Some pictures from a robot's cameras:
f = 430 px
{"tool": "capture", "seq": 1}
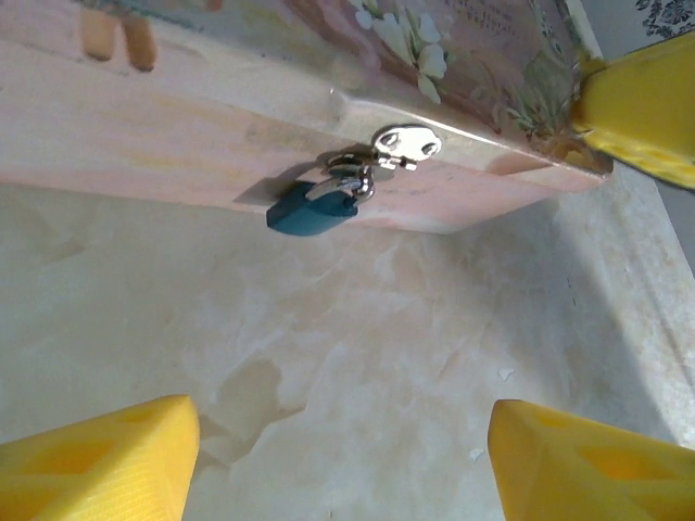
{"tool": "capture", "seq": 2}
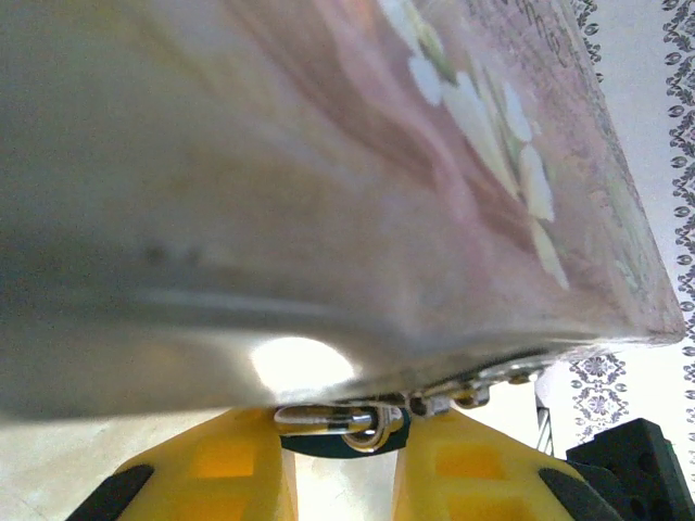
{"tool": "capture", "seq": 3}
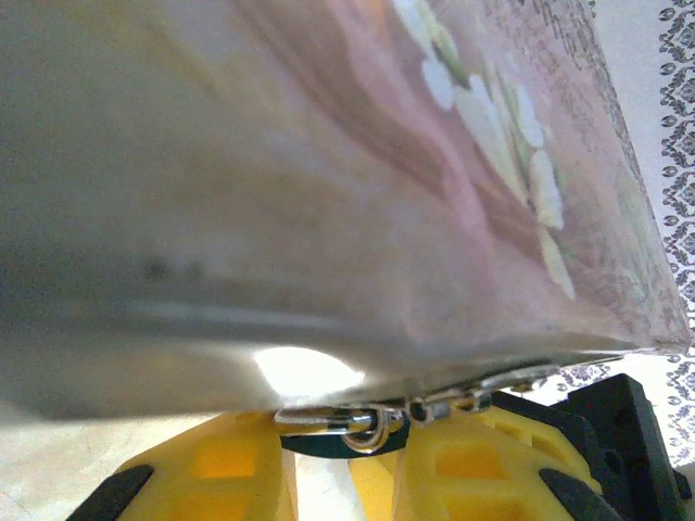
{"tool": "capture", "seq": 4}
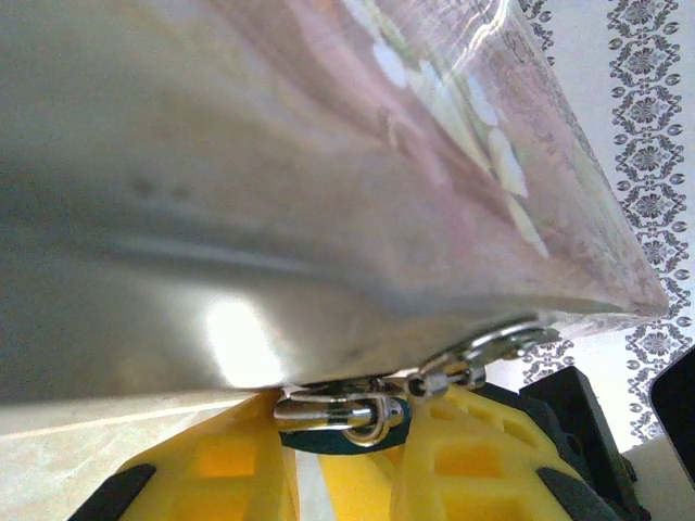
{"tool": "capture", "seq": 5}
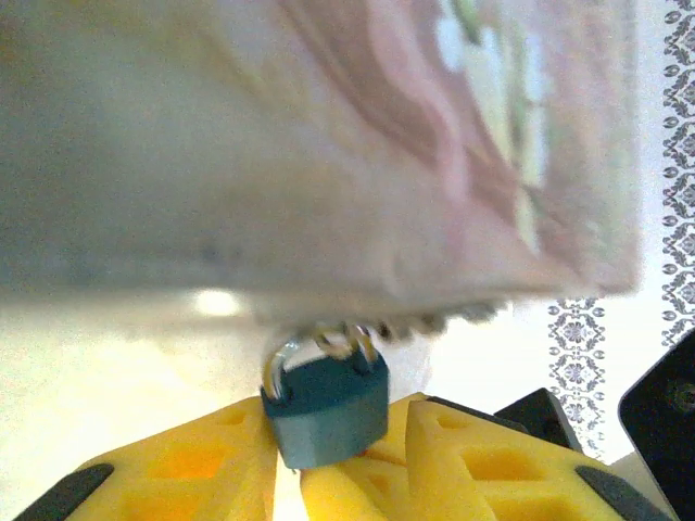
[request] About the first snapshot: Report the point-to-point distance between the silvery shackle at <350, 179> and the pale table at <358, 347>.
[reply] That's roughly 3.3 inches.
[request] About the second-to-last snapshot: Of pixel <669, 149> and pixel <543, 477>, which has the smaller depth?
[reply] Pixel <543, 477> is nearer.
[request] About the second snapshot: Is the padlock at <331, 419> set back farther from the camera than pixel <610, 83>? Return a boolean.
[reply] false
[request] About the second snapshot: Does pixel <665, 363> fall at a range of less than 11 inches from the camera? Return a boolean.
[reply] false
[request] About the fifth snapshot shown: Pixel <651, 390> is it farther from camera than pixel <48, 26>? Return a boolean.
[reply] true
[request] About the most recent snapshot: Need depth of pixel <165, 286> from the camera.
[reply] The depth is 4.8 inches.
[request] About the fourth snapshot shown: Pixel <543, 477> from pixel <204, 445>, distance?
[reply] I'd say 2.0 inches.
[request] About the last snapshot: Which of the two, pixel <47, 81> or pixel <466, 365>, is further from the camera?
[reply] Pixel <466, 365>, it's more distant.
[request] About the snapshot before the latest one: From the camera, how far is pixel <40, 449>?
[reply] It's 5.4 inches away.
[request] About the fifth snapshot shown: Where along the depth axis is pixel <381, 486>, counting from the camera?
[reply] Somewhere near 3.9 inches.
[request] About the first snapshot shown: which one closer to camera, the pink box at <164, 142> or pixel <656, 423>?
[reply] The pink box at <164, 142>.
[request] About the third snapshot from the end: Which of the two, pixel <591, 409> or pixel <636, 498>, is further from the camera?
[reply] Looks like pixel <591, 409>.
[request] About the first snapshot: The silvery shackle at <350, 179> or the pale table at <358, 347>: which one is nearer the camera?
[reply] Should be the silvery shackle.
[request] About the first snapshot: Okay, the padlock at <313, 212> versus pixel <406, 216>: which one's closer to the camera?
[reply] The padlock at <313, 212>.
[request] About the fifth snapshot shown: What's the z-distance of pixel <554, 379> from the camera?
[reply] The camera is 24.2 inches from pixel <554, 379>.
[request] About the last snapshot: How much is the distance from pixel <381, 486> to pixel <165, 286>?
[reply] ~3.1 inches
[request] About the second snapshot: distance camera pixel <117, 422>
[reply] Maybe 5.4 inches.
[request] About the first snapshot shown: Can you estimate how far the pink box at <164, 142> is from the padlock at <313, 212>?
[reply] My estimate is 2.0 inches.
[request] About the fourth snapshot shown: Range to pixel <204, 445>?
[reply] Approximately 2.7 inches.
